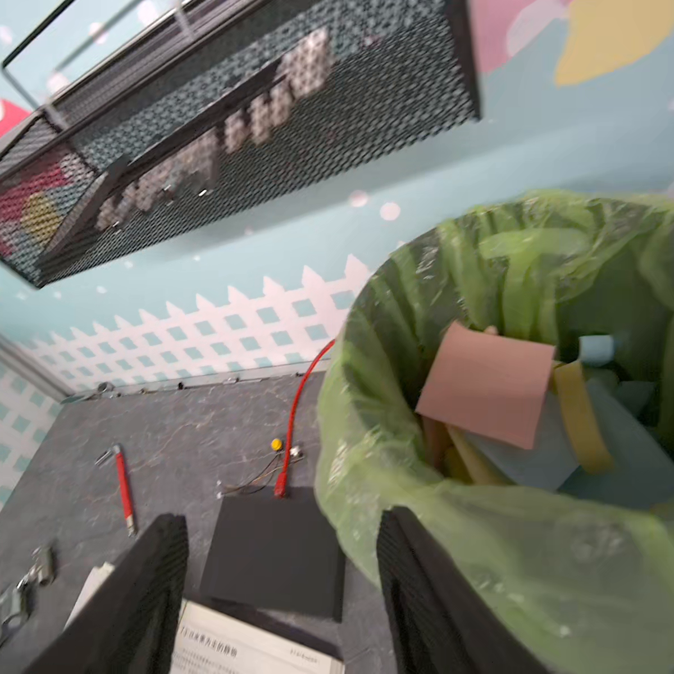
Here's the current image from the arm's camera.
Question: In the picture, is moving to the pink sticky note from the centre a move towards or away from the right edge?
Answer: towards

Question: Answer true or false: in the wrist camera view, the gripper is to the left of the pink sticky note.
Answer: true

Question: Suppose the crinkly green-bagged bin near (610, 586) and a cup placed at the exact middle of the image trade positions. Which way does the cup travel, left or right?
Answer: right

